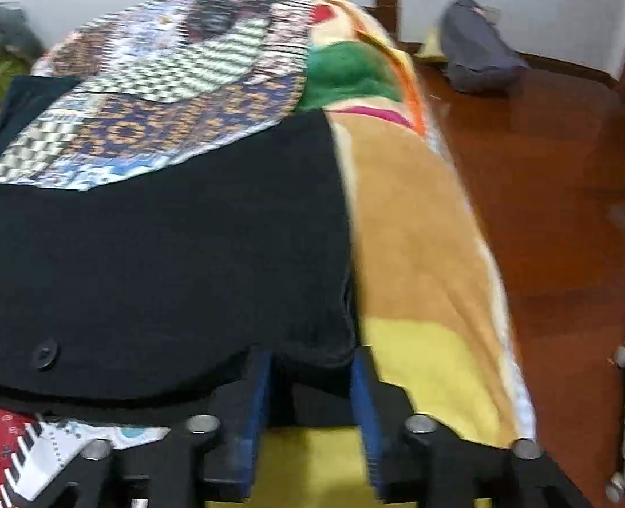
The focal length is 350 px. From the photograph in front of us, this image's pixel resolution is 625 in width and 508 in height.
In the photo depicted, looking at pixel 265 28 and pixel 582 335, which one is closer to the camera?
pixel 265 28

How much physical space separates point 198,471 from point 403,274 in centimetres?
14.6

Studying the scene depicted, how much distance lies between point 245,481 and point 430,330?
12.9 centimetres

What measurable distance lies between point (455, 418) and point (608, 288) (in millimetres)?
964

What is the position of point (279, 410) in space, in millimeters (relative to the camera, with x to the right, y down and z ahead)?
(-13, 60, 127)

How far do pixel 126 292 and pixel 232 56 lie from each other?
0.414 meters

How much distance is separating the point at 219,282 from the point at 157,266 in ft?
0.124

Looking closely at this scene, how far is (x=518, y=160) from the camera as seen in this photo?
101.2 cm

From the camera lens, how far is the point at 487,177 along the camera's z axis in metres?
0.976

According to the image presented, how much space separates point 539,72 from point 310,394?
6.491 feet

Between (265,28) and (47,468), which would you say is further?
(265,28)

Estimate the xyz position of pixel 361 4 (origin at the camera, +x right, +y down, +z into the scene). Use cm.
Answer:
(21.5, -109.2, 125.5)

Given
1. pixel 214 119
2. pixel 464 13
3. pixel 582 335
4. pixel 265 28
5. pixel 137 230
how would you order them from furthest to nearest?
1. pixel 464 13
2. pixel 582 335
3. pixel 265 28
4. pixel 214 119
5. pixel 137 230

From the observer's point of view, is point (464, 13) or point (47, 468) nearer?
point (47, 468)

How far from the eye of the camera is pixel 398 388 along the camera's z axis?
9.1 centimetres

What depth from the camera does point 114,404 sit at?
0.130 metres

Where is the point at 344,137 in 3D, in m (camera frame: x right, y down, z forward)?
(0.022, -0.079, 0.232)

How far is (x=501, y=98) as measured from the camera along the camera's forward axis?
122.2cm

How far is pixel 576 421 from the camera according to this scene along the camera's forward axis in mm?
573

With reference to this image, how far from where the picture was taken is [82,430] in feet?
0.423

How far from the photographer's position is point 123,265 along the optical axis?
17.6 cm

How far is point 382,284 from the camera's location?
0.179 metres

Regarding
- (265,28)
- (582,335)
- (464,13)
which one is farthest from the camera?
(464,13)
